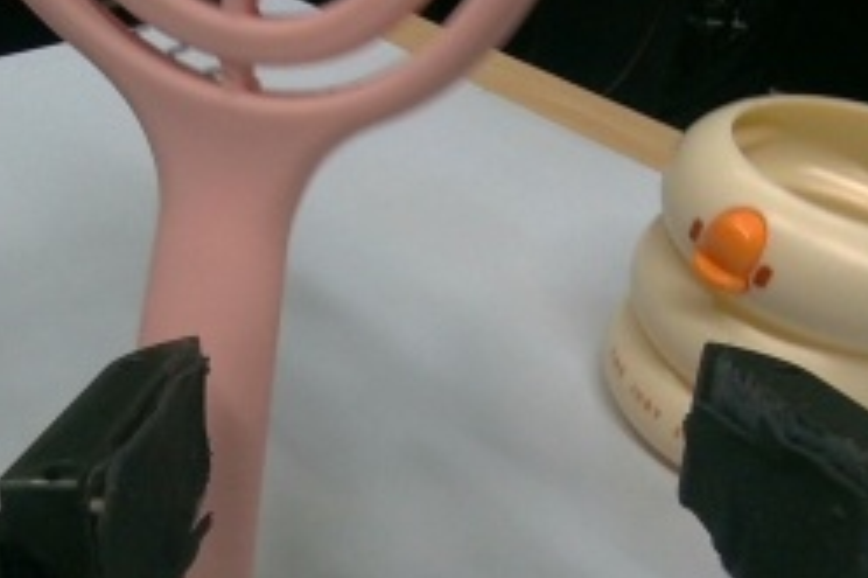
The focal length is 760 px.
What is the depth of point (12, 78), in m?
0.432
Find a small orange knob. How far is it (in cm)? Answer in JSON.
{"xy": [733, 239], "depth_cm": 19.4}
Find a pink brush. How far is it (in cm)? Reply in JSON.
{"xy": [243, 134], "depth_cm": 11.3}
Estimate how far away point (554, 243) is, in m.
0.345
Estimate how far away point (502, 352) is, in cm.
28.8
